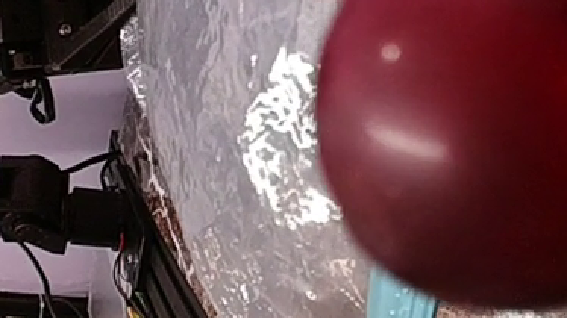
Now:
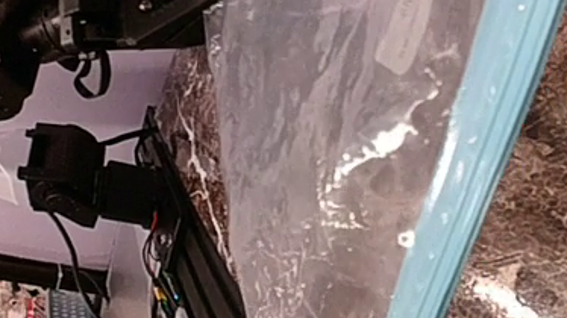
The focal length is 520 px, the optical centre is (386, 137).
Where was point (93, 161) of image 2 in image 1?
[57, 189]
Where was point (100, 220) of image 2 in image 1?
[70, 246]
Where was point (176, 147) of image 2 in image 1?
[139, 168]
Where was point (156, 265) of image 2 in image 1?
[128, 286]
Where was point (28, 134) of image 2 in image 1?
out of view
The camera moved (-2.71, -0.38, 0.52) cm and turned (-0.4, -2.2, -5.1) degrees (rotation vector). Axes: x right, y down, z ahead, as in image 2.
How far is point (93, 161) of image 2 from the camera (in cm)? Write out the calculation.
Match in image 1: (57, 189)
Lens distortion: too large to triangulate
Depth ≈ 45.5 cm
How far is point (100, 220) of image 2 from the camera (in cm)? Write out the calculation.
Match in image 1: (70, 246)
Lens distortion: too large to triangulate
Depth ≈ 69.5 cm
